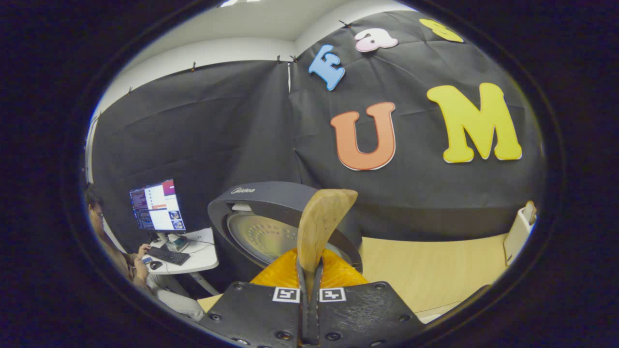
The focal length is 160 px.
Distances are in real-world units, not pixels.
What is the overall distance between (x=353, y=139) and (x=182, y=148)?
1057 millimetres

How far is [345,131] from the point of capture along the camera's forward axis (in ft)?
2.274

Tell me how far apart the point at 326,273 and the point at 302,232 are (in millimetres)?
40

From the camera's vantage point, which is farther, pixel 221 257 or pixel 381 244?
pixel 221 257

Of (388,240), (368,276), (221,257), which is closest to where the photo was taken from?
(368,276)

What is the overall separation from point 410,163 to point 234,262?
3.767ft

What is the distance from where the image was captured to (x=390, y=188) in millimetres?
560

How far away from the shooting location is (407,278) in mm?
310

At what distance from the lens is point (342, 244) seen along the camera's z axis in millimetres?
130

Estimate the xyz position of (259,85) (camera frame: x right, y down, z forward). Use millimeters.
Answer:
(-369, -741, 864)

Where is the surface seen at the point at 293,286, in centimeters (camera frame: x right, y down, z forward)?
(-1.2, 7.6, 7.2)

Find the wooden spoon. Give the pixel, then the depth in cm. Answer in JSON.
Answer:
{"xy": [319, 227], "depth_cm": 9.8}

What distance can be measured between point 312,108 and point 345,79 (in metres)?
0.292

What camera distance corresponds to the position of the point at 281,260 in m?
0.109

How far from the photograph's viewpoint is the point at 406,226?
52.1 cm

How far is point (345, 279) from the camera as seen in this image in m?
0.080

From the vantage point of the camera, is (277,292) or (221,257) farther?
(221,257)

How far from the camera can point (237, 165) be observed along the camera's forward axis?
83.8 cm
